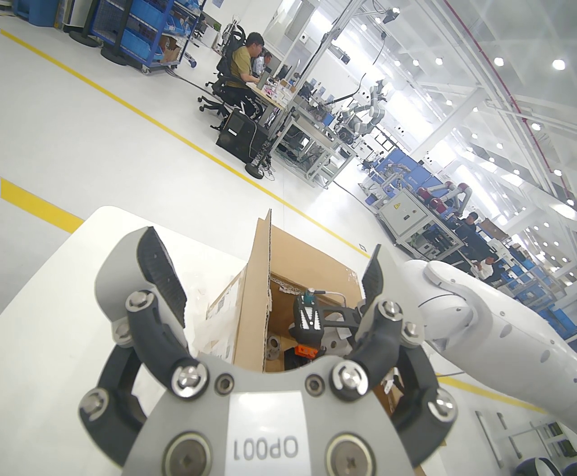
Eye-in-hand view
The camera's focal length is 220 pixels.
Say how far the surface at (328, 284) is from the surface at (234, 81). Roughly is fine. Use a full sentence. The real-world distance between the surface at (328, 284) and the surface at (234, 81) is approximately 3.0 meters.
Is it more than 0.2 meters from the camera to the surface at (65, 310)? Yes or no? yes
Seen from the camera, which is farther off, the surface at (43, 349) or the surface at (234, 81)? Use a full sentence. Of the two, the surface at (43, 349) and the surface at (234, 81), the farther is the surface at (234, 81).
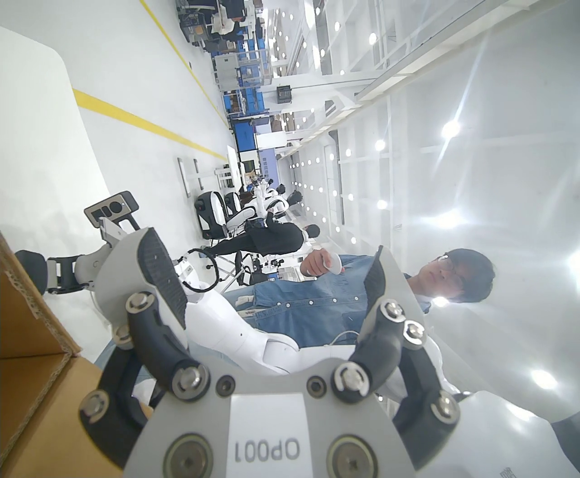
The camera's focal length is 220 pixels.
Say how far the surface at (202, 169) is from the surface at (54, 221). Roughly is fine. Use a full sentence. The real-world distance between the surface at (202, 169) and the surface at (54, 221) is approximately 3.6 meters.
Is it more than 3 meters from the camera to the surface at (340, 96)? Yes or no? yes
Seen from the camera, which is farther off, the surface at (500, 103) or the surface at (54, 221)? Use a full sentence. Of the two, the surface at (500, 103) and the surface at (54, 221), the farther is the surface at (500, 103).
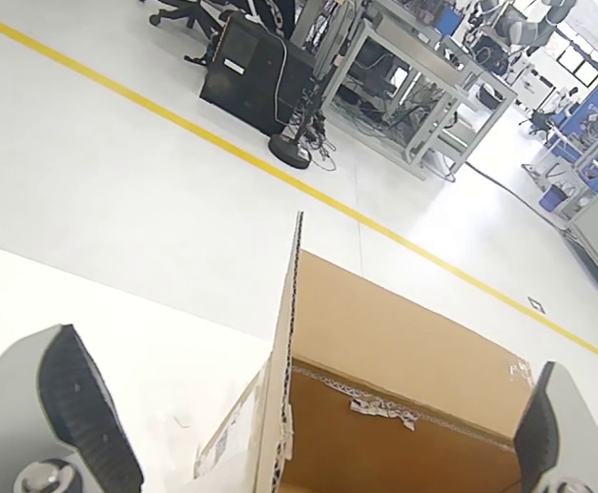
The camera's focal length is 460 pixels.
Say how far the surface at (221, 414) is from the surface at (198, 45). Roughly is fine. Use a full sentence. The real-world distance between the surface at (221, 414) and the surface at (198, 45) is approximately 3.2 meters.
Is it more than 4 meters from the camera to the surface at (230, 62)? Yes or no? no
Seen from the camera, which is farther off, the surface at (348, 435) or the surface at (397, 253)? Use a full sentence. Of the two, the surface at (348, 435) and the surface at (397, 253), the farther is the surface at (397, 253).
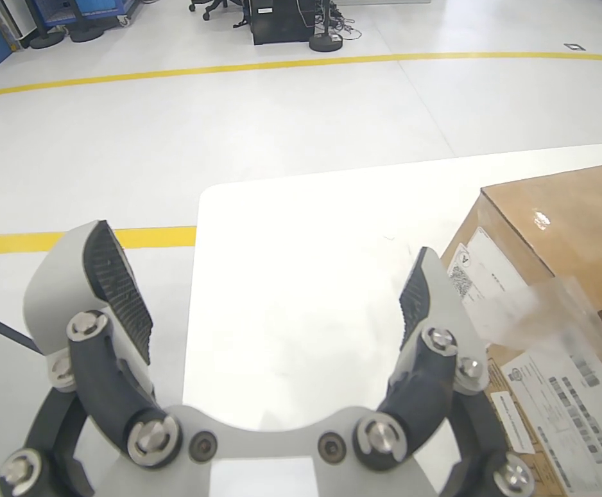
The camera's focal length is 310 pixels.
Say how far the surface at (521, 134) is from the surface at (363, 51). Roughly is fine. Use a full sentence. The real-world distance between the surface at (521, 134) and the surface at (363, 51) is approximately 1.2 meters.
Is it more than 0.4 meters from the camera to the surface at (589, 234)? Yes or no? no
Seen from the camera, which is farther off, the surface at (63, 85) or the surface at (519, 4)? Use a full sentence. Of the two, the surface at (63, 85) and the surface at (519, 4), the farther is the surface at (519, 4).
